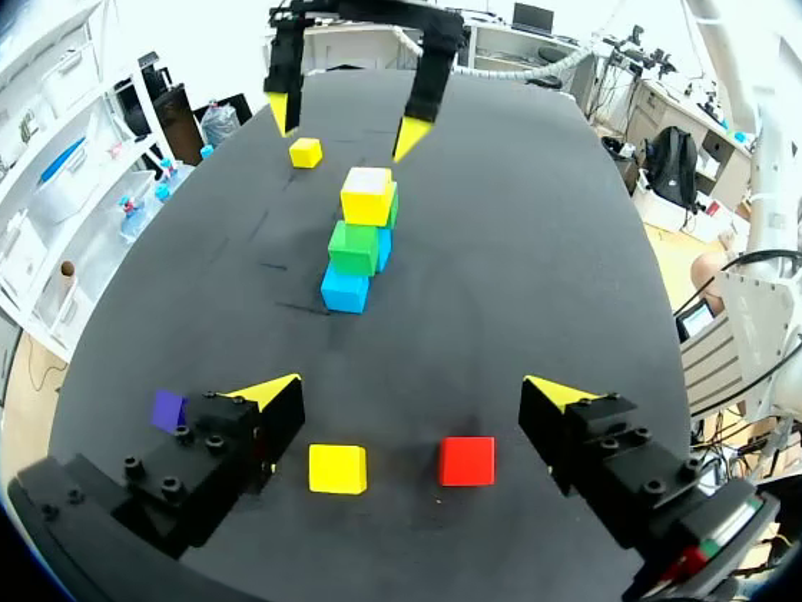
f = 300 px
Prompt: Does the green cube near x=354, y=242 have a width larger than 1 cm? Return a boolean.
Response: true

